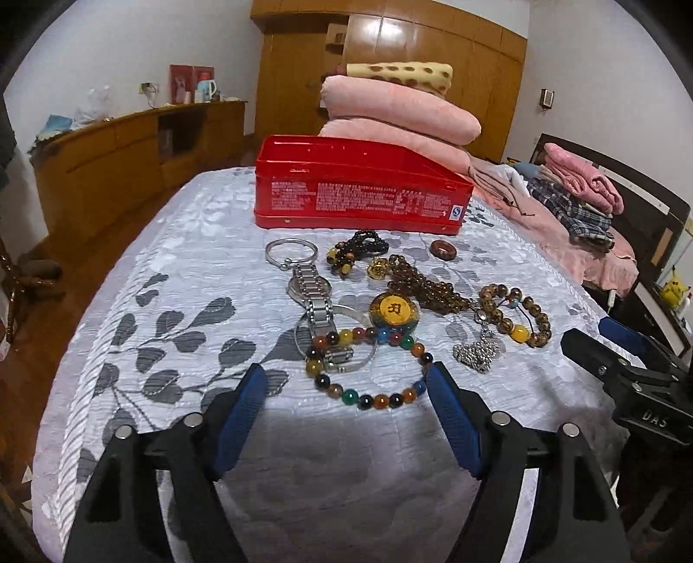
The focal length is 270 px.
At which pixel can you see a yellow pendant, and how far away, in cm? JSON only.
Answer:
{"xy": [393, 309], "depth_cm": 17.4}

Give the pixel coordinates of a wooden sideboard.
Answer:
[113, 159]

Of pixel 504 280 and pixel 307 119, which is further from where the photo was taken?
pixel 307 119

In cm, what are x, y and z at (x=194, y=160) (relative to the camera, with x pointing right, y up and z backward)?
(-118.8, 104.8, -163.2)

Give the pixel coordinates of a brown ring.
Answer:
[442, 250]

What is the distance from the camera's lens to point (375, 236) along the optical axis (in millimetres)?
244

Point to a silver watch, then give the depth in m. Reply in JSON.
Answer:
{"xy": [312, 290], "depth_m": 0.177}

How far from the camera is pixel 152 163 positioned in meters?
1.220

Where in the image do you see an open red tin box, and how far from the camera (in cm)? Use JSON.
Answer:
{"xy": [360, 189], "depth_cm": 24.8}

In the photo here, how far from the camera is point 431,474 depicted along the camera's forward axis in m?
0.098

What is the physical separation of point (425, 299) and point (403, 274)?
2.7 centimetres

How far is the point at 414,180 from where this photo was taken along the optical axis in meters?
0.252

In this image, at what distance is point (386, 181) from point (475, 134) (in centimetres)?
93.4

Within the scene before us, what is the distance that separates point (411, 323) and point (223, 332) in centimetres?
11.8

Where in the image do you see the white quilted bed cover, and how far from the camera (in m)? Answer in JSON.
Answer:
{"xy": [182, 260], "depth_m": 0.193}

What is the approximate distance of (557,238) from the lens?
0.825 meters

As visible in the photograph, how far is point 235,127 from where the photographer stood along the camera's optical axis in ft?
7.048

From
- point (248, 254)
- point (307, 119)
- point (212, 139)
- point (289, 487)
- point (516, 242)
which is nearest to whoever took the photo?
point (289, 487)

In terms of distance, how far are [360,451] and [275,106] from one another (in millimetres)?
4243

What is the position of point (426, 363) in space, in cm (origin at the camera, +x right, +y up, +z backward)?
(4.7, -4.1, -15.0)

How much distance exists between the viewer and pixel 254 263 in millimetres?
204

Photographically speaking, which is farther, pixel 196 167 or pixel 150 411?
pixel 196 167

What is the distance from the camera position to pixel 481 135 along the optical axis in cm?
269.7
